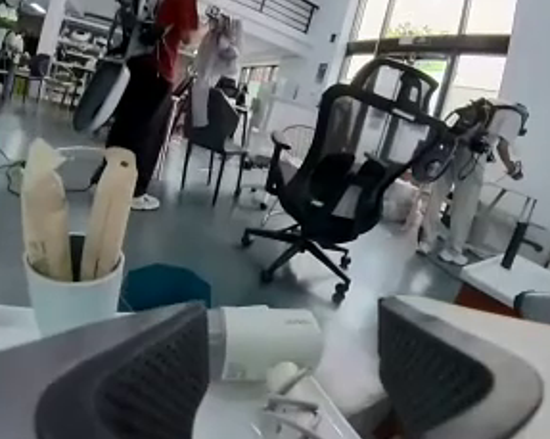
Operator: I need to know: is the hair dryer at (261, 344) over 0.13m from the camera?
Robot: Yes.
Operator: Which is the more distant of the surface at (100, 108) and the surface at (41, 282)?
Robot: The surface at (100, 108).
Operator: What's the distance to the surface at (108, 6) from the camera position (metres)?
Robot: Approximately 3.89m.
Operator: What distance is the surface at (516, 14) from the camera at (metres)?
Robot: Approximately 2.42m.
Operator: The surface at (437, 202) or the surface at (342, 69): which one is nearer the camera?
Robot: The surface at (437, 202).
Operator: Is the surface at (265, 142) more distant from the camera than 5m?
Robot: No.
